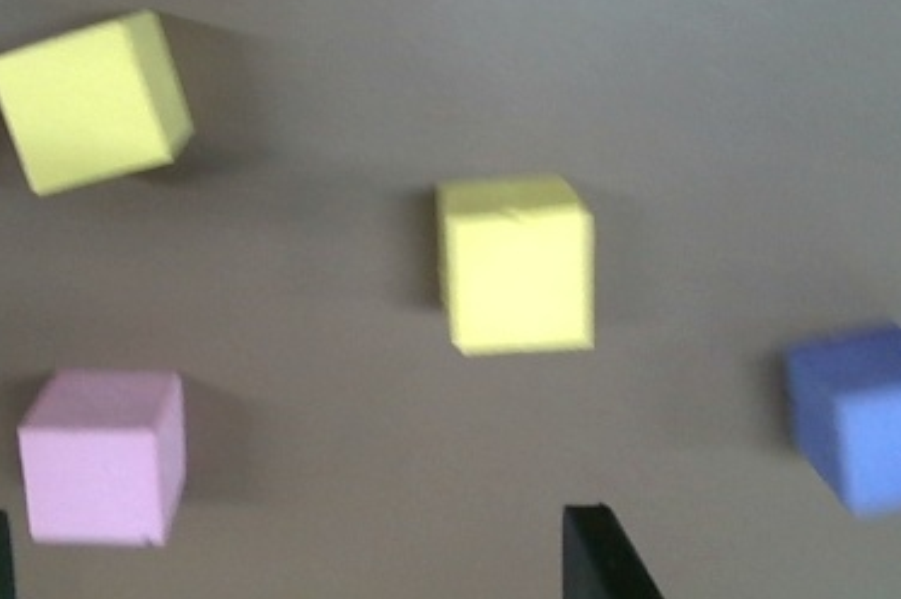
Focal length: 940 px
Q: how far to the small matte yellow foam cube seen at [90, 100] from gripper tips in each direction
Measure in cm. Positive means right and up and forward.
A: [-9.3, 6.6, 22.6]
Q: The pink cube seen at [100, 438] is on the left or the right of the end effector?
A: left
Q: Estimate the camera's range to the pink cube seen at [100, 438]. Measure in cm.
A: 42.5
